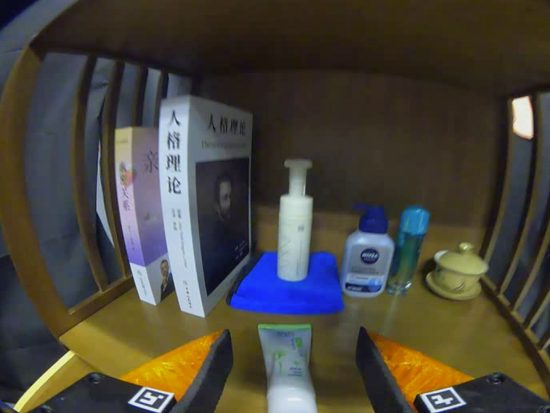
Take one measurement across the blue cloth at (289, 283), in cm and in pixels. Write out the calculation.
True size ≈ 12.5 cm
Endpoints: (240, 283), (338, 283)
Size in the image = 338 - 240 = 98 px
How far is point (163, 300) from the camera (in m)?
0.297
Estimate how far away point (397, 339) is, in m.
0.251
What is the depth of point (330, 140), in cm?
38.2
